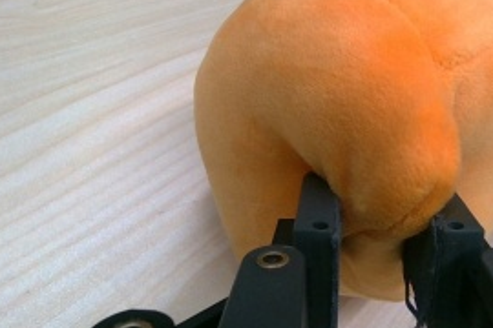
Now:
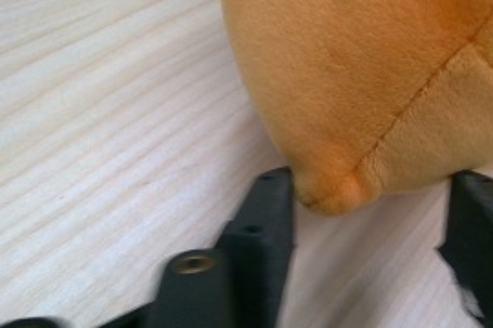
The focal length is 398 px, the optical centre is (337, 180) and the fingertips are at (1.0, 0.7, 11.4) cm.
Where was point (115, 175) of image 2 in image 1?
[136, 204]
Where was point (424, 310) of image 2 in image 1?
out of view
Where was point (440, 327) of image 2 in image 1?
out of view
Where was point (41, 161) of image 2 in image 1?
[75, 188]
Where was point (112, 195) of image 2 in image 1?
[133, 220]
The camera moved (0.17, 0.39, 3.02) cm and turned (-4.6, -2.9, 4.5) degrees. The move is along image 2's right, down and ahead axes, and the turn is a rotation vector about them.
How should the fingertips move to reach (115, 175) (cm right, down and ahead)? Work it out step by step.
Match in image 1: (136, 204)
Lens distortion: small
With the camera's turn undone = (136, 204) rotated by (4.6, 2.9, -4.5) degrees = (162, 186)
Disparity in x = 162 - 115 = 47 px
Pixels from centre = 162 - 337 = -175 px
Depth = (focal length * move right - pixels from centre * move ahead) / disparity = (398 * 0.17 - (-175) * 3.02) / 47 = (67.66 - (-528.5)) / 47 = 596.16 / 47 = 12.7 cm
Right of the camera = (x - centre x) * depth / focal length = (115 - 337) * 12.7 / 398 = -7.1 cm
Down from the camera = (y - centre y) * depth / focal length = (175 - 180) * 12.7 / 398 = -0.2 cm
From the fingertips = (right, down, depth) - fingertips = (-7.1, -0.2, 12.7) - (1.0, 0.7, 11.4) = (-8.1, -0.9, 1.3) cm
Between the fingers? no
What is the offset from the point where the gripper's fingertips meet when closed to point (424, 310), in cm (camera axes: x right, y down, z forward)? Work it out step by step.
Match in image 1: out of view, so can't triangulate
Estimated depth ~ 12.7 cm
Right of the camera = (x - centre x) * depth / focal length = (424 - 337) * 12.7 / 398 = 2.8 cm
Down from the camera = (y - centre y) * depth / focal length = (310 - 180) * 12.7 / 398 = 4.1 cm
From the fingertips = (right, down, depth) - fingertips = (2.8, 4.1, 12.7) - (1.0, 0.7, 11.4) = (1.8, 3.4, 1.3) cm
Between the fingers? no
